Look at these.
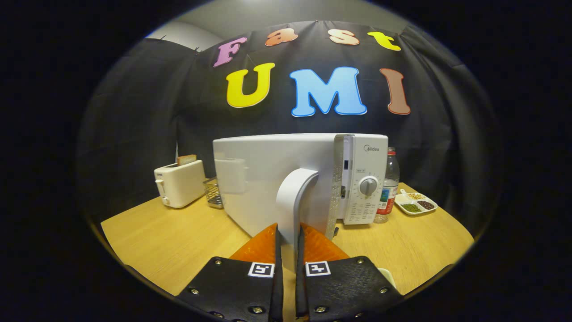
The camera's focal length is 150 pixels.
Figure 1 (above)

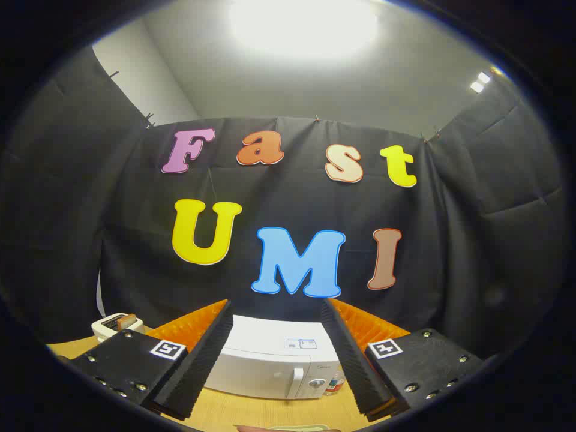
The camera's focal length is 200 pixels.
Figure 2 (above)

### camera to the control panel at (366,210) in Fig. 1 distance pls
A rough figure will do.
About 289 millimeters

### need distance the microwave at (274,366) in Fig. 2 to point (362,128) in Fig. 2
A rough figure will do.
About 1238 millimeters

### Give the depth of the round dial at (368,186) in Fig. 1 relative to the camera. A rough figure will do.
About 269 millimeters

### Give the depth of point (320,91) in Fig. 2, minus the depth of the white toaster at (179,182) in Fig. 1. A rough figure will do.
1275 millimeters

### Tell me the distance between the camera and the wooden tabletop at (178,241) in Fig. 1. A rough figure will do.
About 239 millimeters

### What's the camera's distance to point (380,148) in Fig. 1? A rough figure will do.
About 248 millimeters

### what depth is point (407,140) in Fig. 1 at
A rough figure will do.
About 532 millimeters

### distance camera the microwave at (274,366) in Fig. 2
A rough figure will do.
About 306 millimeters

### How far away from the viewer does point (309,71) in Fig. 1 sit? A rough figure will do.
About 566 millimeters

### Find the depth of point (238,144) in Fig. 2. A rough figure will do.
About 915 millimeters

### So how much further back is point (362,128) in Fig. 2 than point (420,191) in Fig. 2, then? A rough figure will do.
About 150 millimeters

